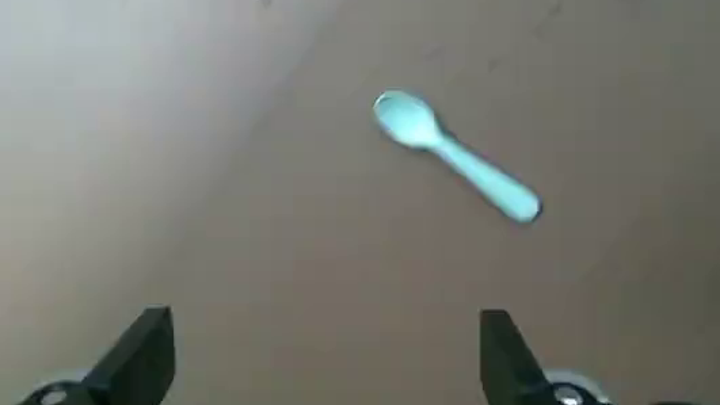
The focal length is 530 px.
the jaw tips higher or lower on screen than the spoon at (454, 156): Lower.
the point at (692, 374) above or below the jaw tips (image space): Below.
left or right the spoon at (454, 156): Right.
